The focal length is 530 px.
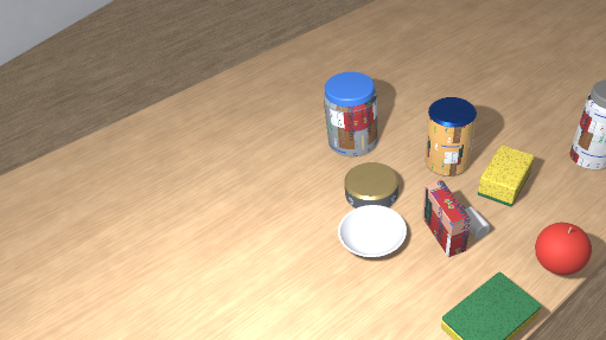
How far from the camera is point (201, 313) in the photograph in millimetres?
728

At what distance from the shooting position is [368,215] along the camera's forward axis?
2.641 ft

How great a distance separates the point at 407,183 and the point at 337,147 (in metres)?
0.137

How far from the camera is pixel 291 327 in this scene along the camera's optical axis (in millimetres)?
693

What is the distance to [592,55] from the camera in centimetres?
106.9

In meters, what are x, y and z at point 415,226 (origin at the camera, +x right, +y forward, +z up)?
(0.170, 0.791, -0.086)

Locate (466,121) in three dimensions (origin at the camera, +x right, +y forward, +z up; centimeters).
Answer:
(24.6, 78.9, 7.3)

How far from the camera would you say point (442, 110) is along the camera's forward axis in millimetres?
812

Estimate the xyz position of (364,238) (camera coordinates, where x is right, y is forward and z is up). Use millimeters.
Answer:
(92, 782, -102)

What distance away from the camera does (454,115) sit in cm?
80.0

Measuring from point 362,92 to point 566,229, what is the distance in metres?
0.369

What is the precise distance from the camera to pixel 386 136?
953 mm

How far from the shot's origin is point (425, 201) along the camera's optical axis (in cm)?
77.1

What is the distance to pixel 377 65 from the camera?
1.122m
